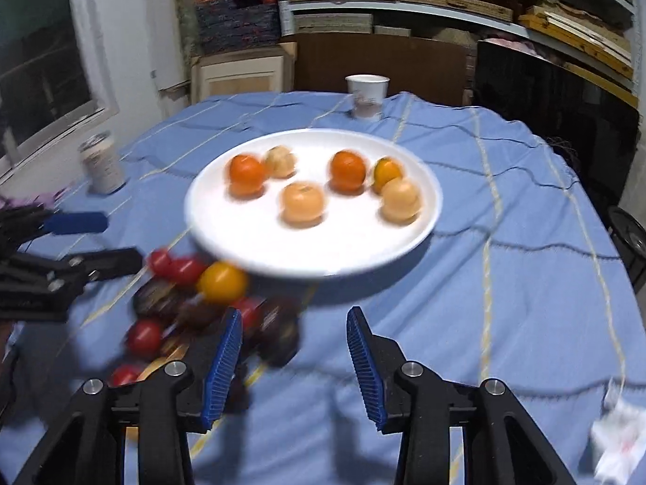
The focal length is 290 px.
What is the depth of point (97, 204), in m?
0.37
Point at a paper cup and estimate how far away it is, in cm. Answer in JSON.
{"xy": [366, 96], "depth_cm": 46.7}
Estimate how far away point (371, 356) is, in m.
0.09
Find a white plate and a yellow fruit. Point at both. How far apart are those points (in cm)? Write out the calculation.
White plate: pixel (246, 226), depth ≈ 28.3 cm
Yellow fruit: pixel (221, 283), depth ≈ 20.2 cm
Offset in the image plane ≈ 4.5 cm
Depth offset = 28.3 − 20.2 = 8.1 cm
Total distance = √(offset in the image plane² + depth offset²) = √(4.5² + 8.1²) = 9.3 cm
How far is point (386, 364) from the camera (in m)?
0.08
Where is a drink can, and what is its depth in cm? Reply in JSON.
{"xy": [103, 164], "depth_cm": 35.9}
